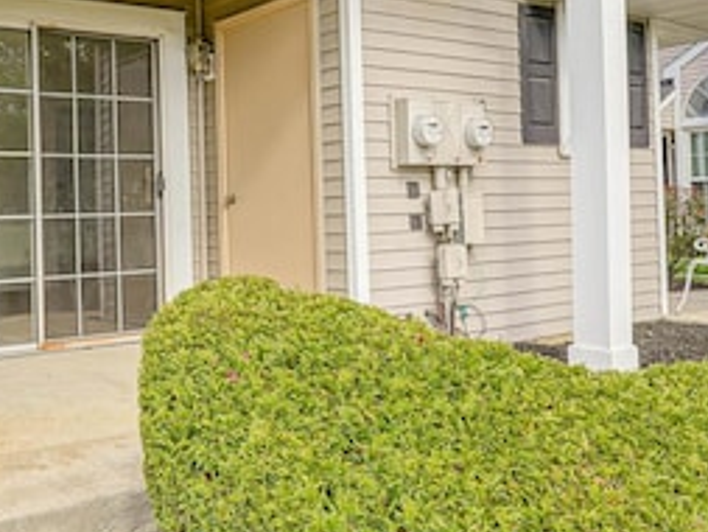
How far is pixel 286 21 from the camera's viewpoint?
4.65 meters

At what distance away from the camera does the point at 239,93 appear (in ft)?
16.3

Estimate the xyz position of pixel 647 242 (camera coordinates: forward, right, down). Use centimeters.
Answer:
(660, 211, -22)

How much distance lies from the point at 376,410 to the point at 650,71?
5.47 metres

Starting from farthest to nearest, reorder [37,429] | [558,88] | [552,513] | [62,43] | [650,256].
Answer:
1. [650,256]
2. [558,88]
3. [62,43]
4. [37,429]
5. [552,513]

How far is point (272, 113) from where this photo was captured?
4768 millimetres

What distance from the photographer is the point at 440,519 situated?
164 cm

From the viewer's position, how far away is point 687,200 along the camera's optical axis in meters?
11.8

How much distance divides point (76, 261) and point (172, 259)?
0.63 meters

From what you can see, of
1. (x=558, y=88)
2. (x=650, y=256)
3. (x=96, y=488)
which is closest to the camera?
(x=96, y=488)

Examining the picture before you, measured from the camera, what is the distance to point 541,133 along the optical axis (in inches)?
219

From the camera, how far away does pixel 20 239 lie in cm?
442

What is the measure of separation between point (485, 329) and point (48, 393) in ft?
8.84

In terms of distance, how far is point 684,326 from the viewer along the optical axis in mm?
6502

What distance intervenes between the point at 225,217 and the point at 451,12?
1.84 meters

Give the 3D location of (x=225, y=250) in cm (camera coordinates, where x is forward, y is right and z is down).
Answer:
(511, -83, -11)

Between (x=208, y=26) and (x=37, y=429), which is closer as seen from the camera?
(x=37, y=429)

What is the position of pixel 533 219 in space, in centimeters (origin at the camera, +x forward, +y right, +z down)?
(557, 111, -32)

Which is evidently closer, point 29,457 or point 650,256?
point 29,457

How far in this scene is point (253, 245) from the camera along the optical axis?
496 cm

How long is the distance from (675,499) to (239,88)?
3774 millimetres

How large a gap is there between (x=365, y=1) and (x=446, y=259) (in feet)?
4.97

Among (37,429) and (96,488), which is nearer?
(96,488)
